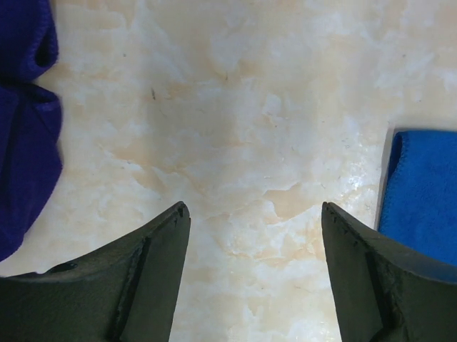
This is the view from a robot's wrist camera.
Need depth of the blue cloth @ column 4, row 167 from the camera.
Answer:
20.4 cm
Camera view: the blue cloth @ column 4, row 167 left or right of the gripper?
Answer:
Left
